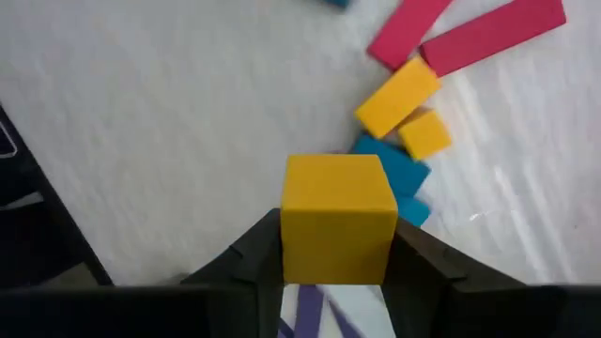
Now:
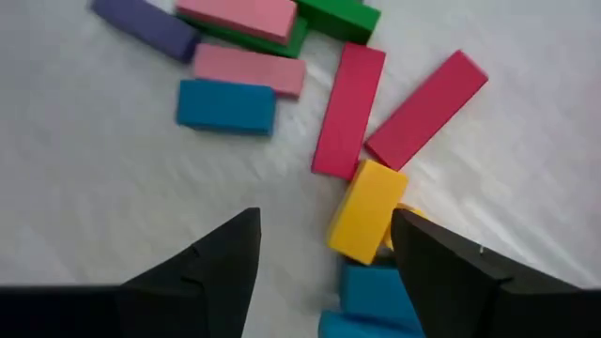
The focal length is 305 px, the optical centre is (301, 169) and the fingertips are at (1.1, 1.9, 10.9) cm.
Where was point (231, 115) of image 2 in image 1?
out of view
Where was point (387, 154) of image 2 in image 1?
[436, 60]
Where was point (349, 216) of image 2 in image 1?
[378, 99]
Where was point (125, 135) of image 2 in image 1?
out of view
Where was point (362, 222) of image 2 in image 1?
[388, 106]
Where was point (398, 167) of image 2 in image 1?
[439, 75]
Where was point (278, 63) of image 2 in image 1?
out of view
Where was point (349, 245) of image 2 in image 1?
[369, 120]
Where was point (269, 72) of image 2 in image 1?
out of view
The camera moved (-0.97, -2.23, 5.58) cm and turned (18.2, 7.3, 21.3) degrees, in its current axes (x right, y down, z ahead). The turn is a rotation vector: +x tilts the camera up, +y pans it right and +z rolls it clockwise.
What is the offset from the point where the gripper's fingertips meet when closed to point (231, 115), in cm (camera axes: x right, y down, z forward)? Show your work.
Match in image 1: out of view, so can't triangulate
Depth by eye ≈ 19.6 cm
Right of the camera = (x − centre x) × depth ÷ focal length = (231 − 301) × 19.6 ÷ 305 = -4.5 cm
Down from the camera = (y − centre y) × depth ÷ focal length = (115 − 169) × 19.6 ÷ 305 = -3.5 cm
Offset = (right, down, depth) − fingertips = (-4.5, -3.5, 19.6) − (1.1, 1.9, 10.9) = (-5.6, -5.4, 8.7) cm
Is that point where the fingertips would close? no
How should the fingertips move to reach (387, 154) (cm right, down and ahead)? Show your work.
Match in image 1: (436, 60)
Lens distortion: small
Without the rotation = (436, 60) rotated by (-18.2, -7.3, -21.3) degrees = (358, 132)
Disparity in x = 358 − 387 = -29 px
Pixels from centre = 358 − 301 = 57 px
Depth = (focal length × move right − pixels from centre × move ahead) ÷ disparity = (305 × (-0.97) − 57 × 5.58) ÷ (-29) = (-295.85 − 318.06) ÷ (-29) = -613.91 ÷ (-29) = 21.2 cm
Right of the camera = (x − centre x) × depth ÷ focal length = (387 − 301) × 21.2 ÷ 305 = 6.0 cm
Down from the camera = (y − centre y) × depth ÷ focal length = (154 − 169) × 21.2 ÷ 305 = -1.0 cm
Offset = (right, down, depth) − fingertips = (6.0, -1.0, 21.2) − (1.1, 1.9, 10.9) = (4.9, -2.9, 10.3) cm
Is that point where the fingertips would close? no
